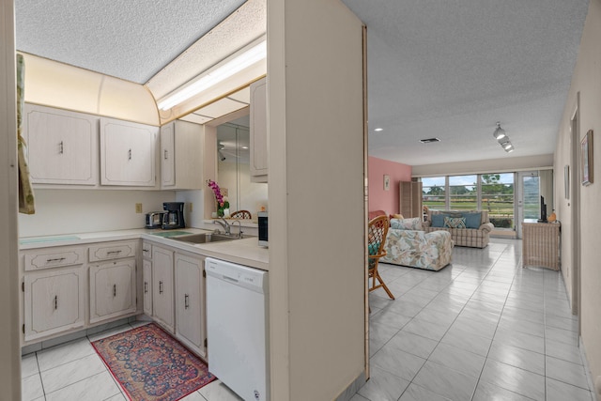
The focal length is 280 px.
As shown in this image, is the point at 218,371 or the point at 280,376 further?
the point at 218,371

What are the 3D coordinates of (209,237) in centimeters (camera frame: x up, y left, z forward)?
(-37, 91, 280)

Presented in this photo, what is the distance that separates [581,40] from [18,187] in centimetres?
319

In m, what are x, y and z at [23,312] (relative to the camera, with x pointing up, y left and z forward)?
(-0.88, 2.17, 2.17)

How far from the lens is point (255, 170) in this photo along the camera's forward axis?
204 cm

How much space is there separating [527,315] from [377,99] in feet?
9.03

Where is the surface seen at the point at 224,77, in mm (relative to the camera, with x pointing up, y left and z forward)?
(1139, 700, 2566)

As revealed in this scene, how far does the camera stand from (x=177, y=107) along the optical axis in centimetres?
319

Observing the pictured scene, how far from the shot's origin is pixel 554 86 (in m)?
2.78

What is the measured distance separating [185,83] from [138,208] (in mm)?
1587

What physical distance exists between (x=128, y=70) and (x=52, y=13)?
2.94 ft

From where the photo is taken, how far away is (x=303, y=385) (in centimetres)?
138

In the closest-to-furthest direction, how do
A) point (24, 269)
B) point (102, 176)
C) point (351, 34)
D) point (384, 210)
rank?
point (351, 34) < point (24, 269) < point (102, 176) < point (384, 210)

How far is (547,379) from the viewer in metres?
1.82

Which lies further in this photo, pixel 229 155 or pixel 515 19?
pixel 229 155

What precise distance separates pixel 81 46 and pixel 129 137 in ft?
3.06

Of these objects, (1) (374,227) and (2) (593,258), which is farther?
(1) (374,227)

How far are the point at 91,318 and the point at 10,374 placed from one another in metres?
2.11

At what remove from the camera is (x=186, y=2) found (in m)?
1.80

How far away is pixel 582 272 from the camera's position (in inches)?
84.7

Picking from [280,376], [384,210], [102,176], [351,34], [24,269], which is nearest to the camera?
[280,376]

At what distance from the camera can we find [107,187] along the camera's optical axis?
2.92 m

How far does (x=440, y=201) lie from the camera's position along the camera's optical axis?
9.38 metres
